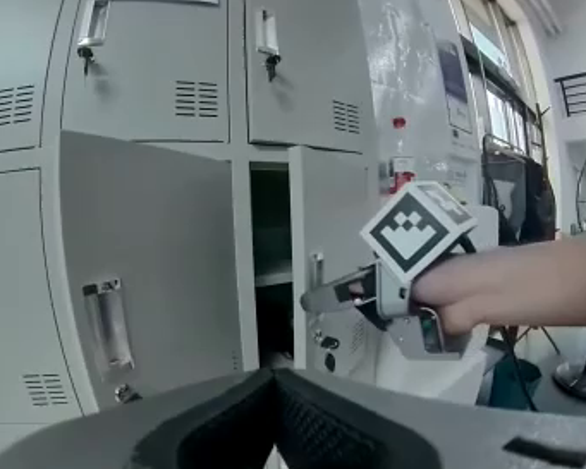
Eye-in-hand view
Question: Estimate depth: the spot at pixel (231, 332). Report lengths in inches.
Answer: Maybe 16.1 in.

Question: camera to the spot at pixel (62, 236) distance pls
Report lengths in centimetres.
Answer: Estimated at 18.1 cm.

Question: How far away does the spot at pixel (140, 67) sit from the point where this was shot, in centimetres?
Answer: That's 33.1 cm.

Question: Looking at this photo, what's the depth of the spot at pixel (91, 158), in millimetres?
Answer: It's about 205 mm away.

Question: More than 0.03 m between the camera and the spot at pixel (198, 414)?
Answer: yes

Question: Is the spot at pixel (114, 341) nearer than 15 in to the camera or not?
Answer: yes

